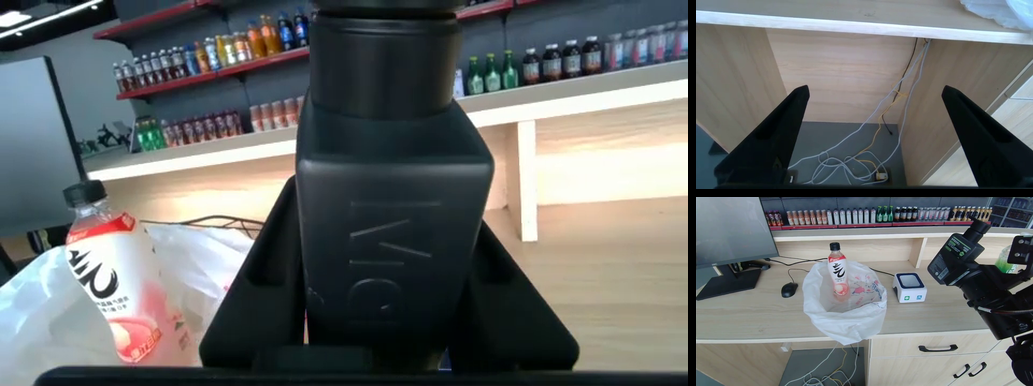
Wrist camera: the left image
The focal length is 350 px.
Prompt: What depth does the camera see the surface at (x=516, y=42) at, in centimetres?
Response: Its depth is about 177.9 cm.

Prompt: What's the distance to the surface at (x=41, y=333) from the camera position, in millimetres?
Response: About 296 mm.

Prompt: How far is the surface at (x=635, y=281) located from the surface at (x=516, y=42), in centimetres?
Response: It comes to 178.7 cm.

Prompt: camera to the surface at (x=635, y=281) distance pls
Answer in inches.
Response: About 13.5 in from the camera.

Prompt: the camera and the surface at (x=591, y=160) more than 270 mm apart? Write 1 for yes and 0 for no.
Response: 1

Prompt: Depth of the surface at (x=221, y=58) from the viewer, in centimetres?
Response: I'd estimate 191.7 cm.

